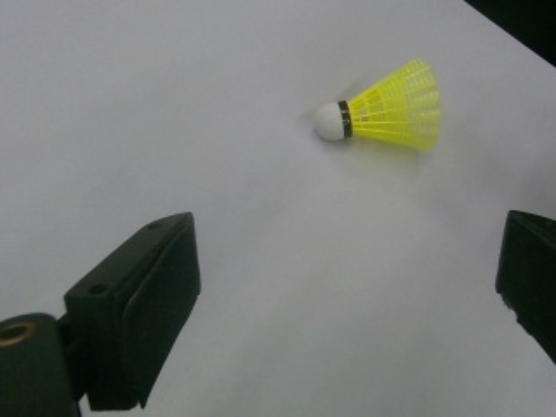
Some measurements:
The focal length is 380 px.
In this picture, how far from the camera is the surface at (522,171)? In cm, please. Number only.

29.8

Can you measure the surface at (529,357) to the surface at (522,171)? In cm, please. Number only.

15.3

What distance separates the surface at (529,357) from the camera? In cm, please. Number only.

22.4

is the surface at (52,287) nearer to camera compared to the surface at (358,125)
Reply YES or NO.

YES

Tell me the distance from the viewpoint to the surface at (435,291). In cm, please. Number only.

23.4

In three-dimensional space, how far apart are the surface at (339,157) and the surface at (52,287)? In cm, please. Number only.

19.0

